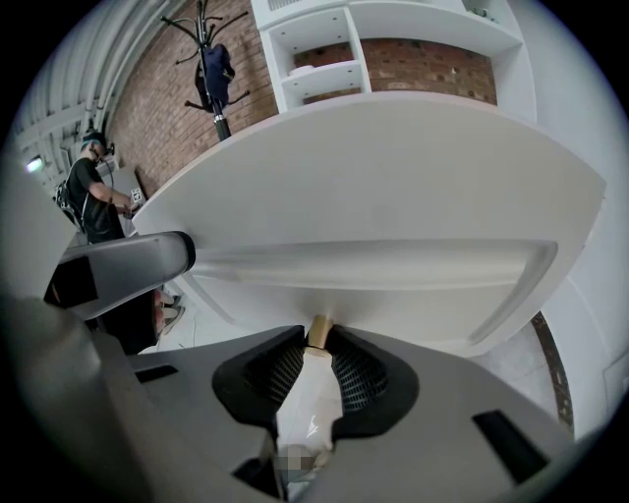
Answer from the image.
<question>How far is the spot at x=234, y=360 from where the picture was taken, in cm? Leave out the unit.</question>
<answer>5.7</answer>
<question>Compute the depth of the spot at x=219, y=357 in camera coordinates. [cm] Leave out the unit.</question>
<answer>5.6</answer>
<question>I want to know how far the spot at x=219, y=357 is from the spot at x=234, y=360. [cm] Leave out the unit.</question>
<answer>0.8</answer>
